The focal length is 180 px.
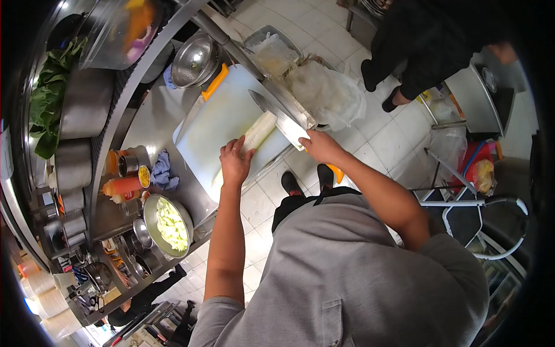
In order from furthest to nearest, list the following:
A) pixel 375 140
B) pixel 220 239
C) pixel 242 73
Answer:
1. pixel 375 140
2. pixel 242 73
3. pixel 220 239

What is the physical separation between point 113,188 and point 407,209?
3.538 ft

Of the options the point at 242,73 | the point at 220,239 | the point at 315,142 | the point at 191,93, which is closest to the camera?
the point at 220,239

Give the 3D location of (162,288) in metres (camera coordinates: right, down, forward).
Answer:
(-1.300, 1.358, 1.532)

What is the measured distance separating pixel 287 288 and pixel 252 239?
143.2cm

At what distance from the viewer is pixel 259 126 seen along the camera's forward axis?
0.50 m

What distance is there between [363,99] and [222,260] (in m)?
0.86

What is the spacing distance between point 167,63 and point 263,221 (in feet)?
4.48

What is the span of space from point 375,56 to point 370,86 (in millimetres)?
406

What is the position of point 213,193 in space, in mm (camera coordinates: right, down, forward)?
(-196, 62, 587)

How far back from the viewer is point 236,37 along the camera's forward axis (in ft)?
1.72

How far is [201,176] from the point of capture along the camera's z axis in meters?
0.61

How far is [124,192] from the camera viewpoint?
67.9 centimetres

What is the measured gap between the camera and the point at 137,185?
75.6 centimetres

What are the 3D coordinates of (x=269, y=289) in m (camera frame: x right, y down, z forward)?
(-0.002, 0.185, 0.246)

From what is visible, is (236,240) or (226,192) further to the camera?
(226,192)

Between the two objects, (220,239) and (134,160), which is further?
(134,160)

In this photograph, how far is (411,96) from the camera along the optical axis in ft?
2.15

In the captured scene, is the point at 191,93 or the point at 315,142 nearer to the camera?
the point at 315,142

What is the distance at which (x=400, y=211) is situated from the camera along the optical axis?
11.37 inches

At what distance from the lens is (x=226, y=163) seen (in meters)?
0.48

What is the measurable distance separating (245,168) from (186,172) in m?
0.33

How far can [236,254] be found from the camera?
37.3 centimetres
